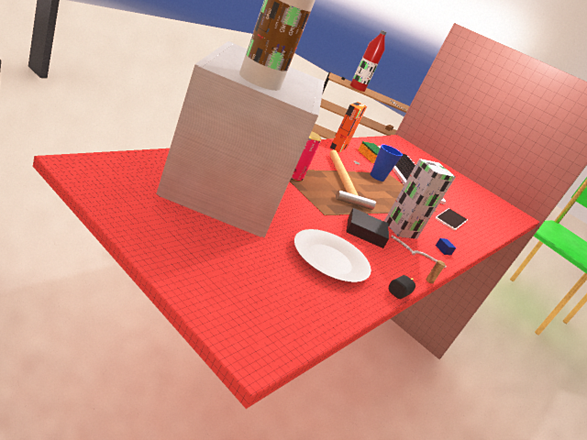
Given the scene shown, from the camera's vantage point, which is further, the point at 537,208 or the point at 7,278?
the point at 537,208

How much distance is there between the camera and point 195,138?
994mm

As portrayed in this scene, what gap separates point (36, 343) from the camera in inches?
60.02

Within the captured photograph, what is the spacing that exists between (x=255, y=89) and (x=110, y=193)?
35.5 centimetres

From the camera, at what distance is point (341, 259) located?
1128mm

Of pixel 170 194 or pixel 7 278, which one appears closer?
pixel 170 194

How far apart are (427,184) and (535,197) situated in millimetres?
886

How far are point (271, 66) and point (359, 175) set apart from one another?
74.2cm

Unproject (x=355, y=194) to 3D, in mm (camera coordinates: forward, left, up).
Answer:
(1416, -171, 70)

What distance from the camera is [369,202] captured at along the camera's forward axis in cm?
141.4

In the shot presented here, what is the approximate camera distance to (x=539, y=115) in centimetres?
191.0

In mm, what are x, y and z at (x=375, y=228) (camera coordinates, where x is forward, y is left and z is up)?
(1269, -202, -22)

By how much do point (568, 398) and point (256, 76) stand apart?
2290 millimetres

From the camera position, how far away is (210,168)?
102.0cm

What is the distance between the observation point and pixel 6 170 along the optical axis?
7.238 ft

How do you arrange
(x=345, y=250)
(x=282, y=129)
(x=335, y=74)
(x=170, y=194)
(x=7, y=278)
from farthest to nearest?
1. (x=335, y=74)
2. (x=7, y=278)
3. (x=345, y=250)
4. (x=170, y=194)
5. (x=282, y=129)

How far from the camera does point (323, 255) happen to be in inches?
43.82
